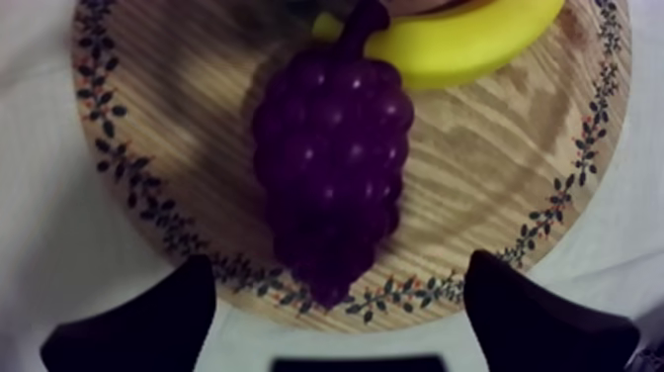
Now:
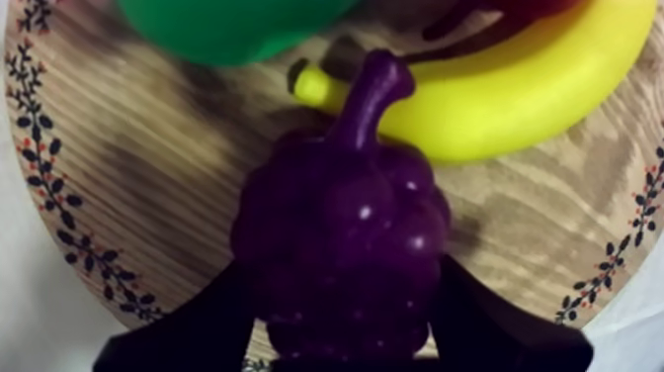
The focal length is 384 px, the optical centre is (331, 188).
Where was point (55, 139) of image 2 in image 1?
[113, 58]
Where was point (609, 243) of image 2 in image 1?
[556, 179]
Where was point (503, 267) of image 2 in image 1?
[468, 191]
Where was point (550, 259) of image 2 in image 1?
[506, 188]
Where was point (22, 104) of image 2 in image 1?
[88, 27]
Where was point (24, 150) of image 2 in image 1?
[80, 67]
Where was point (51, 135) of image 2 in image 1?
[110, 54]
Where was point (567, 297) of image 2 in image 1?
[525, 225]
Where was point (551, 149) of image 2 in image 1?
[501, 95]
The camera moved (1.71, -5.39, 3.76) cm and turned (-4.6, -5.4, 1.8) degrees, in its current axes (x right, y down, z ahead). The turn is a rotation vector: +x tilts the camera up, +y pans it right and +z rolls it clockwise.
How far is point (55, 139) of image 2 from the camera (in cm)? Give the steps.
Match in image 1: (113, 58)
Lens distortion: too large to triangulate
Depth: about 12.4 cm
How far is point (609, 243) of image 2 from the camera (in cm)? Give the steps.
Match in image 1: (556, 179)
Lens distortion: too large to triangulate
Depth: about 15.5 cm
